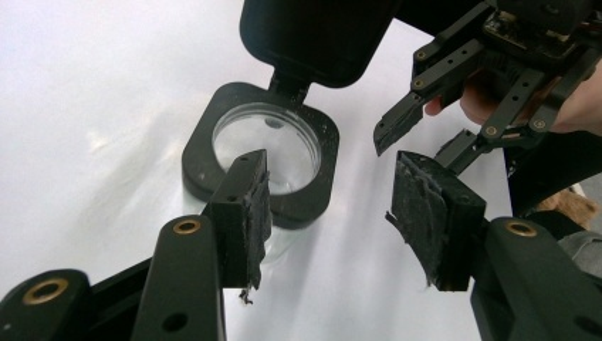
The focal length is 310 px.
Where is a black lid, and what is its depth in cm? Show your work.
Position in the image: (314, 37)
Edges: (244, 44), (378, 44)
Apparent size = 378 − 244 = 134 px
True size ≈ 7.2 cm
Distance = focal length × true size ÷ apparent size = 310 × 7.2 ÷ 134 = 16.7 cm
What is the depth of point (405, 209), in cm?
10.1
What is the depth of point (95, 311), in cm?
6.1
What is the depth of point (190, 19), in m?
0.31
